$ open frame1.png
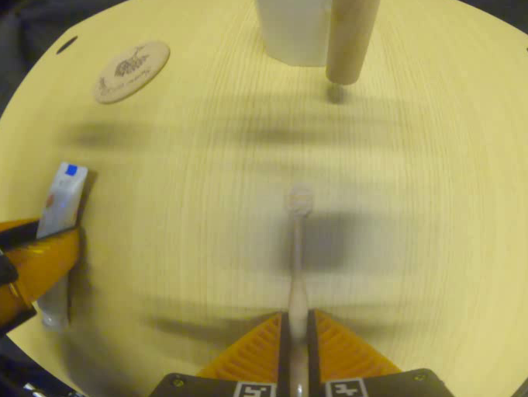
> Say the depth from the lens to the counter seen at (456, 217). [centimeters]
13.5 centimeters
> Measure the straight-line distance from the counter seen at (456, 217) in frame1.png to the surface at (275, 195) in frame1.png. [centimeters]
12.9 centimeters
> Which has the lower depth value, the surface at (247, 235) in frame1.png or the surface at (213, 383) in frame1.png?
the surface at (213, 383) in frame1.png
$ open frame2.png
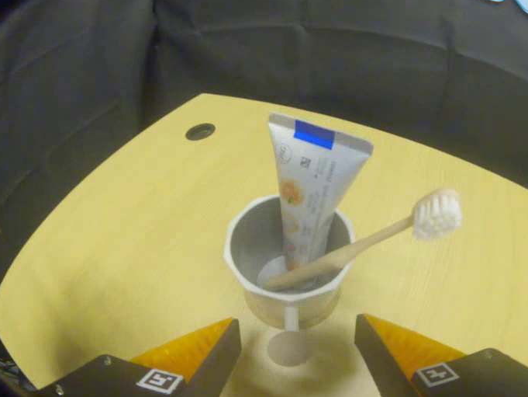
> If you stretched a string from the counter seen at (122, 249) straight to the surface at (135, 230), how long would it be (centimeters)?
3.2 centimeters
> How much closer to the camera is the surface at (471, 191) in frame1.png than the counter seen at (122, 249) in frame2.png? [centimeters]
13.6 centimeters
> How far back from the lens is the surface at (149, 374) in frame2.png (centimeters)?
6.6 centimeters
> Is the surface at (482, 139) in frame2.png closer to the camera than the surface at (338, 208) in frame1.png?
no
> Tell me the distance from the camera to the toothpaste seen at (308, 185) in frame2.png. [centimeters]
11.3 centimeters
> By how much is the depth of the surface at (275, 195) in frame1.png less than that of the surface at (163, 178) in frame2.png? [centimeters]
18.8 centimeters
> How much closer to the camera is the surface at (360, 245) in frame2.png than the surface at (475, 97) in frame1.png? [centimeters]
3.2 centimeters
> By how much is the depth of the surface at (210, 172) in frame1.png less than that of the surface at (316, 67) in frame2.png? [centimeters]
31.9 centimeters
